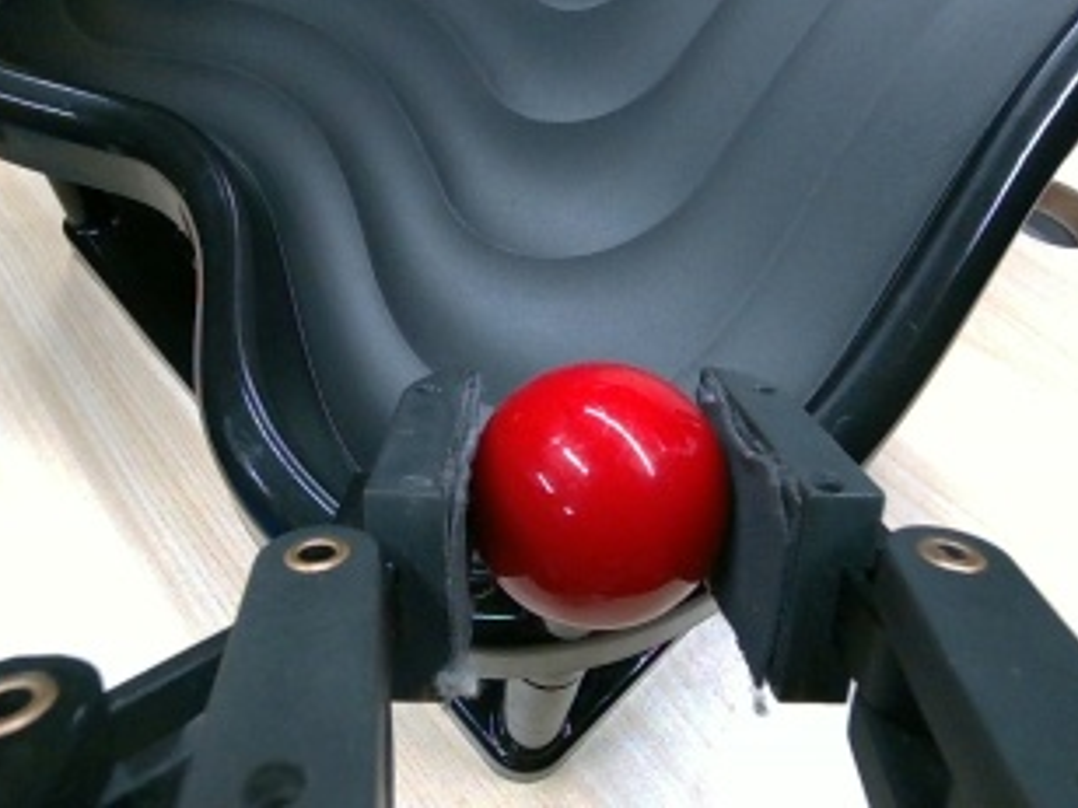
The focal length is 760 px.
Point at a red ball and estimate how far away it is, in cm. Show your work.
Pixel: (600, 466)
Edge pixels: (598, 365), (598, 627)
Apparent span = 627 - 365 = 262 px
Actual span: about 3.0 cm
Distance from the camera = focal length * actual span / apparent span = 760 * 3.0 / 262 = 8.7 cm
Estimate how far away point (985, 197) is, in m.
0.113
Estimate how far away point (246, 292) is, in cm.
14.0
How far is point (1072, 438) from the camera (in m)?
0.273
